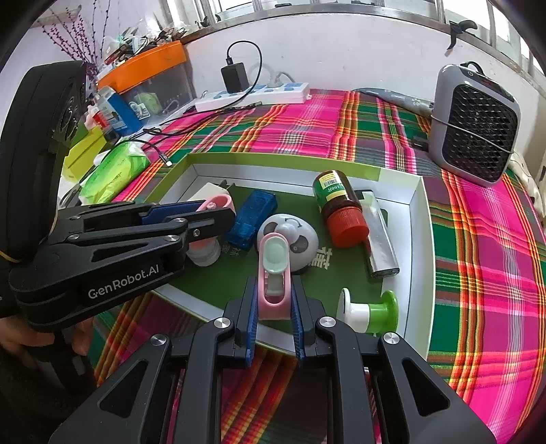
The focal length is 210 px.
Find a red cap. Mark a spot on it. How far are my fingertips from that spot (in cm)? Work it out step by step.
Where the fingertips would meet: pixel (273, 287), depth ≈ 12.9 cm
Red cap: pixel (347, 227), depth ≈ 13.0 cm
Forward = object depth - fingertip depth = 13.0 - 12.9 = 0.1 cm
Right of the fingertips ≈ 4.8 cm
Down from the fingertips ≈ -3.8 cm
Distance = sqrt(forward^2 + right^2 + down^2) = sqrt(0.1^2 + 4.8^2 + (-3.8)^2) = 6.1 cm
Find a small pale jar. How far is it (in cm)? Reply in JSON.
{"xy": [205, 254], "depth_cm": 15.4}
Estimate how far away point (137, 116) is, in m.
0.46
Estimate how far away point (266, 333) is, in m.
0.12
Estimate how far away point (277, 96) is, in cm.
34.3
